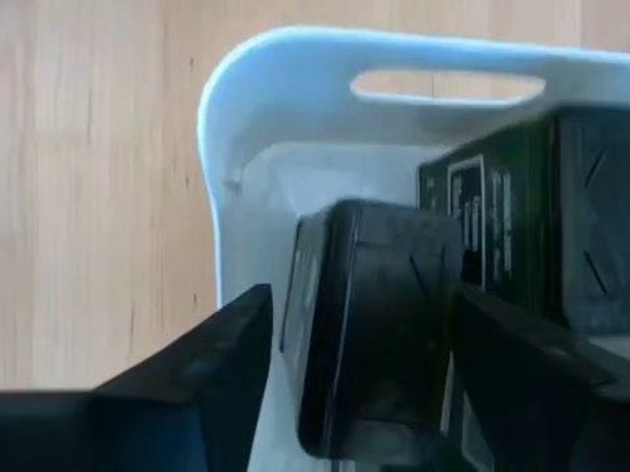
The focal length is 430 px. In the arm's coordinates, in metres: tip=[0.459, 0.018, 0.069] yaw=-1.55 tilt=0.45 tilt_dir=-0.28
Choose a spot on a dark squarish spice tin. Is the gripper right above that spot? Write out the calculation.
Dark squarish spice tin: pixel (374, 315)
Where the gripper would land: (355, 309)
Error right in the image ≈ 0.000 m
Error up in the image ≈ 0.000 m
Image right, in the arm's axes = (cos(yaw), sin(yaw)) = (cos(-1.55), sin(-1.55)) = (0.021, -1.000)
Image up, in the arm's axes = (-sin(yaw), cos(yaw)) = (1.000, 0.021)
Move = error right × image right + error up × image up = 0.000 × (0.021, -1.000) + 0.000 × (1.000, 0.021) = (0.000, 0.000) m
New position = tip + move = (0.459, 0.018) + (0.000, 0.000) = (0.459, 0.018) m
Length of the move = √(0.000² + 0.000²) = 0.000 m
Lined up (within 0.02 m)? 0.000 < 0.02, so yes
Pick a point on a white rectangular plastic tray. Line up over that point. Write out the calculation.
White rectangular plastic tray: pixel (239, 92)
Where the gripper would land: (355, 309)
Error right in the image ≈ -0.030 m
Error up in the image ≈ 0.055 m
Image right, in the arm's axes = (cos(yaw), sin(yaw)) = (cos(-1.55), sin(-1.55)) = (0.021, -1.000)
Image up, in the arm's axes = (-sin(yaw), cos(yaw)) = (1.000, 0.021)
Move = error right × image right + error up × image up = -0.030 × (0.021, -1.000) + 0.055 × (1.000, 0.021) = (0.054, 0.031) m
New position = tip + move = (0.459, 0.018) + (0.054, 0.031) = (0.513, 0.049) m
Length of the move = √(0.054² + 0.031²) = 0.062 m
Lined up before moving (within 0.02 m)? 0.062 ≥ 0.02, so no
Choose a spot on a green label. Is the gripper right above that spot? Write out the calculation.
Green label: pixel (528, 216)
Where the gripper would land: (355, 309)
Error right in the image ≈ 0.045 m
Error up in the image ≈ 0.024 m
Image right, in the arm's axes = (cos(yaw), sin(yaw)) = (cos(-1.55), sin(-1.55)) = (0.021, -1.000)
Image up, in the arm's axes = (-sin(yaw), cos(yaw)) = (1.000, 0.021)
Move = error right × image right + error up × image up = 0.045 × (0.021, -1.000) + 0.024 × (1.000, 0.021) = (0.025, -0.044) m
New position = tip + move = (0.459, 0.018) + (0.025, -0.044) = (0.484, -0.026) m
Length of the move = √(0.025² + (-0.044)²) = 0.051 m
Lined up (within 0.02 m)? 0.051 ≥ 0.02, so no
